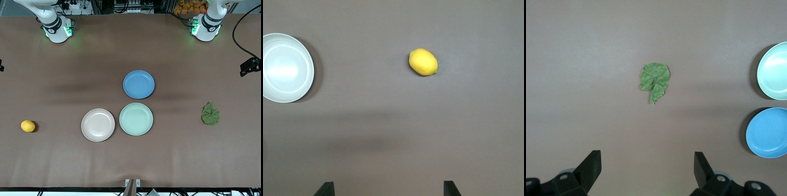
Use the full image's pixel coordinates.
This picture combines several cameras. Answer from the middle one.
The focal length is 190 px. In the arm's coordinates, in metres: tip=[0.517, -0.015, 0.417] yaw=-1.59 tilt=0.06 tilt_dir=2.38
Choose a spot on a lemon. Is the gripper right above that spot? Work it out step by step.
Lemon: at (423, 61)
Where the gripper would land: (402, 113)
Gap right in the picture ≈ 0.061 m
Gap up in the picture ≈ 0.151 m
Picture right, in the arm's axes = (cos(yaw), sin(yaw)) = (cos(-1.59), sin(-1.59)) = (-0.019, -1.000)
Picture up, in the arm's axes = (-sin(yaw), cos(yaw)) = (1.000, -0.019)
Move = gap right * picture right + gap up * picture up = 0.061 * (-0.019, -1.000) + 0.151 * (1.000, -0.019) = (0.150, -0.064) m
Goal = tip + move = (0.517, -0.015) + (0.150, -0.064) = (0.667, -0.079) m
Distance to move = sqrt(0.150^2 + (-0.064)^2) = 0.163 m
Lined up (within 0.02 m)? 0.163 >= 0.02, so no
